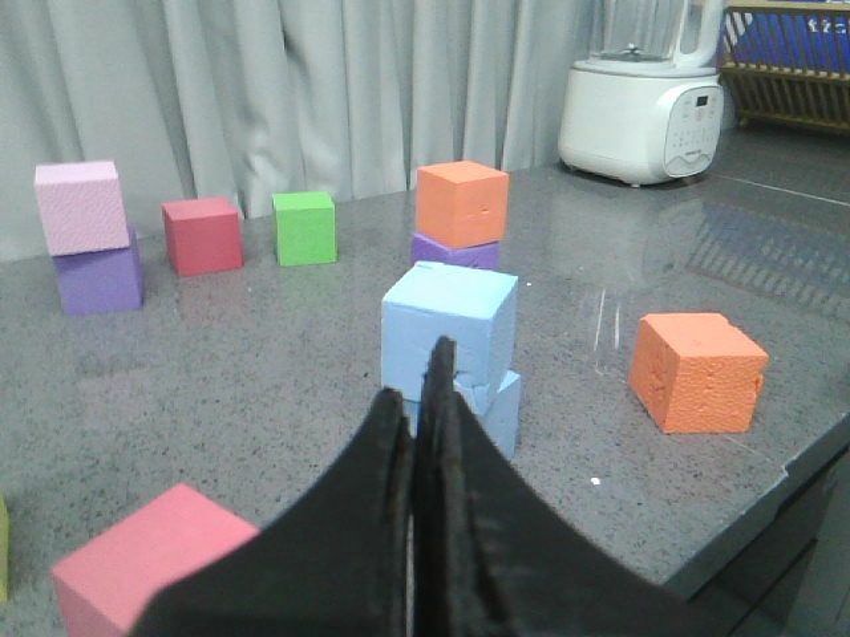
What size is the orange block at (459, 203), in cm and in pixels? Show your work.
Real span ≈ 8.1 cm
Edges: (418, 203), (507, 205)
Span in pixels = √((507 − 418)² + (205 − 203)²) = 89 px
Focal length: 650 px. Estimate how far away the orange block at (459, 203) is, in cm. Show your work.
Distance = focal length × real span ÷ span in pixels = 650 × 8.1 ÷ 89 = 59.2 cm
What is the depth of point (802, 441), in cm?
43.7
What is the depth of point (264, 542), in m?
0.07
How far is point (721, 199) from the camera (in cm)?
95.7
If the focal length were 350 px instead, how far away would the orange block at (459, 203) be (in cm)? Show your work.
Distance = focal length × real span ÷ span in pixels = 350 × 8.1 ÷ 89 = 31.9 cm
